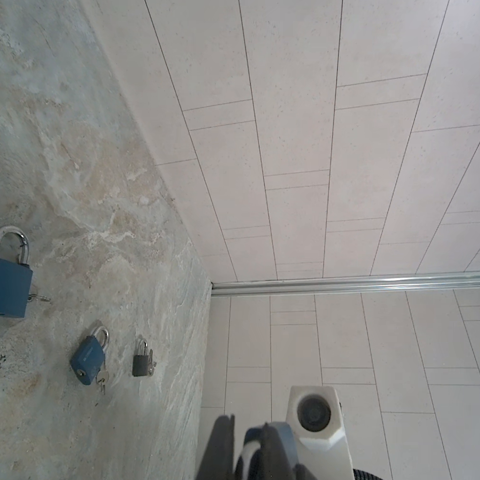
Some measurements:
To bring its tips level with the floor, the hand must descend 22.1 centimeters.
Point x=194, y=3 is 13.2 centimeters above the floor.
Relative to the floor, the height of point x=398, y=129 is 43.2 centimeters.
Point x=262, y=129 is 20.0 centimeters above the floor.
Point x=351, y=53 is 34.2 centimeters above the floor.
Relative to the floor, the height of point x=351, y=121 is 35.3 centimeters.
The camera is 24.2 centimeters above the floor.
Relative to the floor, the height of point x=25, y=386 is 0.0 centimeters.
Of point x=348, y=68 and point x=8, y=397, point x=8, y=397 is lower.
